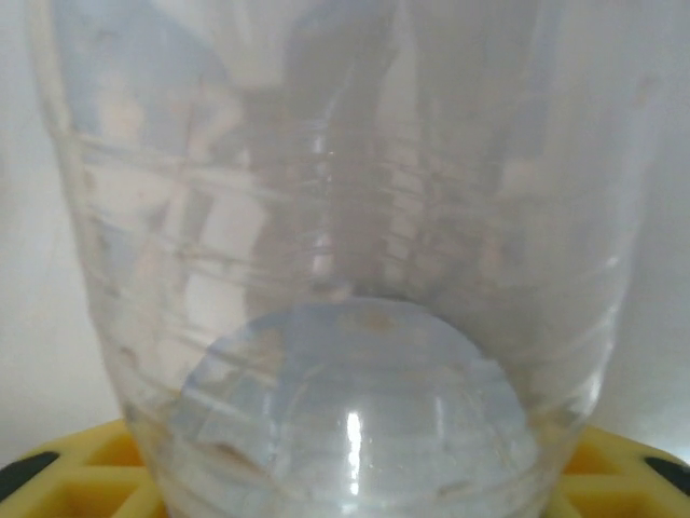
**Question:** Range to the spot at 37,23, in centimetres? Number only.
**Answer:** 12.8

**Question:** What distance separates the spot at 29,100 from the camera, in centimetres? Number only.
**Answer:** 13.3

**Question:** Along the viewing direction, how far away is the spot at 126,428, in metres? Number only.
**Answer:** 0.072

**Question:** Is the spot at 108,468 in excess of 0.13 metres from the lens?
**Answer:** No

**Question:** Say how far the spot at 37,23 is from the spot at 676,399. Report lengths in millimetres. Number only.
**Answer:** 190

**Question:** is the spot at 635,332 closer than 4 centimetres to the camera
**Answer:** No

